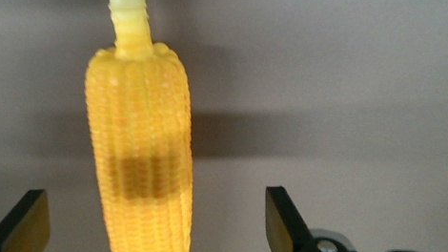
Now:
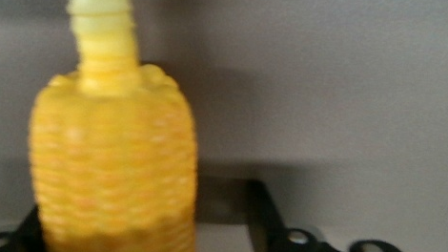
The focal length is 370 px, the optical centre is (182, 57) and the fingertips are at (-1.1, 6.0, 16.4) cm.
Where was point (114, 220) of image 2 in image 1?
[138, 133]
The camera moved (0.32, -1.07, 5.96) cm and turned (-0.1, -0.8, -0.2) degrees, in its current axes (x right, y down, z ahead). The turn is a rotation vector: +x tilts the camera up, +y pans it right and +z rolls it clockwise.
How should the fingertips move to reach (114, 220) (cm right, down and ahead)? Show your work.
In image 1: (138, 133)
Lens distortion: small
With the camera's turn undone = (138, 133) rotated by (0.1, 0.8, 0.2) degrees = (143, 132)
Parallax in y = 132 - 220 = -88 px
Pixels from centre = 132 - 57 = 75 px
Depth = (focal length * move down - pixels from centre * move ahead) / parallax = (370 * (-1.07) - 75 * 5.96) / (-88) = (-395.9 - 447) / (-88) = -842.9 / (-88) = 9.6 cm
Right of the camera = (x - centre x) * depth / focal length = (114 - 182) * 9.6 / 370 = -1.8 cm
Down from the camera = (y - centre y) * depth / focal length = (220 - 57) * 9.6 / 370 = 4.2 cm
Offset = (right, down, depth) - fingertips = (-1.8, 4.2, 9.6) - (-1.1, 6.0, 16.4) = (-0.7, -1.8, -6.8) cm
Between the fingers? no
